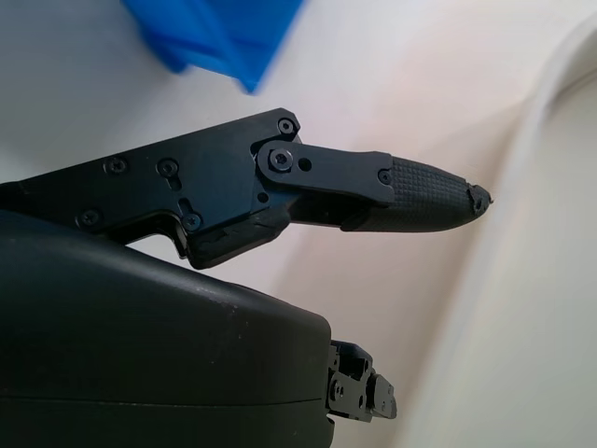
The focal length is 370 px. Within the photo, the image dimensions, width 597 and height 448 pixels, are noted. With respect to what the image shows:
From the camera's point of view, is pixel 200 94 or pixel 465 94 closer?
pixel 200 94

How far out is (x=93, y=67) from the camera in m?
0.214

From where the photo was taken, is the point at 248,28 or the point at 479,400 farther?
the point at 479,400

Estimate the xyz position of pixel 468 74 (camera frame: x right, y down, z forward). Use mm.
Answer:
(273, -254, 613)

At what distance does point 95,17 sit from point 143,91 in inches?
1.91

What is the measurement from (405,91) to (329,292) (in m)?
0.361

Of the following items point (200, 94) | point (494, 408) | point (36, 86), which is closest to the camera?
point (36, 86)

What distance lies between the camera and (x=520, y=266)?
54.5 centimetres

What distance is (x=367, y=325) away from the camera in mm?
534

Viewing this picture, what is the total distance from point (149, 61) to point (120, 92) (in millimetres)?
31

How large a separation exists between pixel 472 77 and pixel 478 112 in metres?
0.065

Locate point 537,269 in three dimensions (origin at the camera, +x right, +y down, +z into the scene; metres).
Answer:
(0.342, 0.065, 0.537)

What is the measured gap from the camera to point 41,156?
0.200 m

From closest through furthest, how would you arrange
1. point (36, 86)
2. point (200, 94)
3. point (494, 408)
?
point (36, 86) < point (200, 94) < point (494, 408)

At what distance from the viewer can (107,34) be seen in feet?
0.706

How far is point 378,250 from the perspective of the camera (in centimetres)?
55.8

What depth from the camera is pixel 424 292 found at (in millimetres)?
530

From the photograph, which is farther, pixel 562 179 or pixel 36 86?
pixel 562 179

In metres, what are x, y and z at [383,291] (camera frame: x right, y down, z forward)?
(0.115, 0.098, 0.542)

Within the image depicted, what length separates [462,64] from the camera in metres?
0.618

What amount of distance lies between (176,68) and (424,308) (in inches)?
17.21

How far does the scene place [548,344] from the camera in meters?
0.501

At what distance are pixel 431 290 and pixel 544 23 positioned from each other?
1.642 ft
